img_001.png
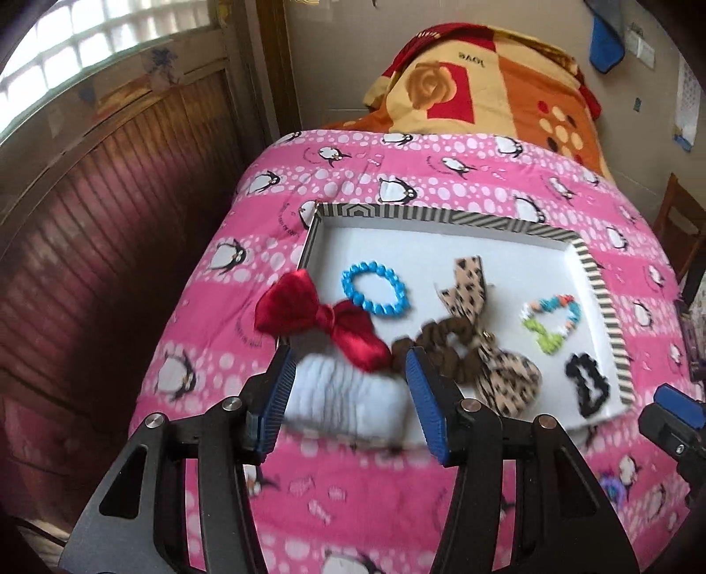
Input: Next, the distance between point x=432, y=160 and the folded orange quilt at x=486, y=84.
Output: approximately 9.8 inches
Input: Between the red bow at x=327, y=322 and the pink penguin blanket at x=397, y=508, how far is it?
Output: approximately 6.1 inches
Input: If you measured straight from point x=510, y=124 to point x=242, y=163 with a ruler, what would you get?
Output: approximately 22.4 inches
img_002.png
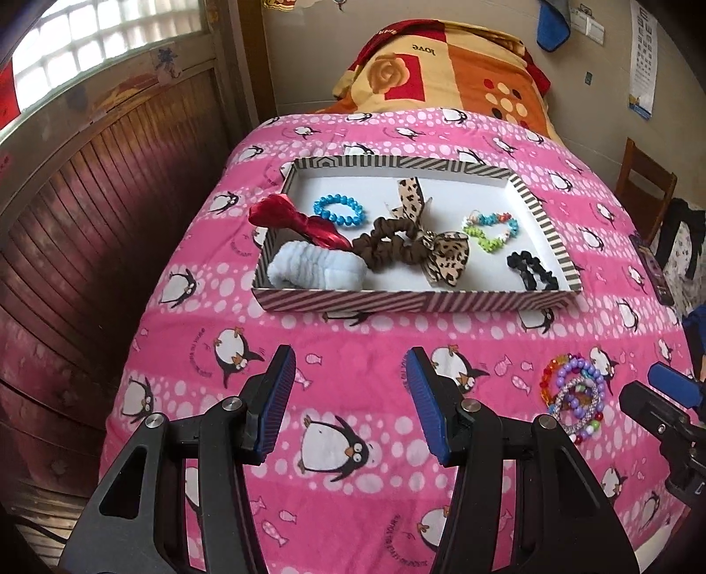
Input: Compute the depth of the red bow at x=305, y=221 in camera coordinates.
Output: approximately 10.5 inches
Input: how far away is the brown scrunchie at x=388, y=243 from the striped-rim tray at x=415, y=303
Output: approximately 2.8 inches
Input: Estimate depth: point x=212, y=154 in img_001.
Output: approximately 17.2 inches
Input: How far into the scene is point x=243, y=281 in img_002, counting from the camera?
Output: approximately 10.6 inches
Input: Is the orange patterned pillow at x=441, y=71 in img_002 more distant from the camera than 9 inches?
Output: yep
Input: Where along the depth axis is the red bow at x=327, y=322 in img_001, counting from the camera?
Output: approximately 8.0 inches
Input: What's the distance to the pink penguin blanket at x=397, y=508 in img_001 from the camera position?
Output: approximately 5.9 inches
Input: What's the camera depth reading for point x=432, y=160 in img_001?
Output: approximately 14.4 inches
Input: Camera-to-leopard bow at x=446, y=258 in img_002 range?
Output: approximately 9.8 inches
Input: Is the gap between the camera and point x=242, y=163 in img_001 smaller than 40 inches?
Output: yep
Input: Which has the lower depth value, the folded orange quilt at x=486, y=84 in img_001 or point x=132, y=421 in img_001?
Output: point x=132, y=421 in img_001
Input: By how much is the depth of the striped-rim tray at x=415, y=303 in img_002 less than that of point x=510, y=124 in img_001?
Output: 5.5 inches
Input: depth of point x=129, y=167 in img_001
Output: approximately 10.0 inches
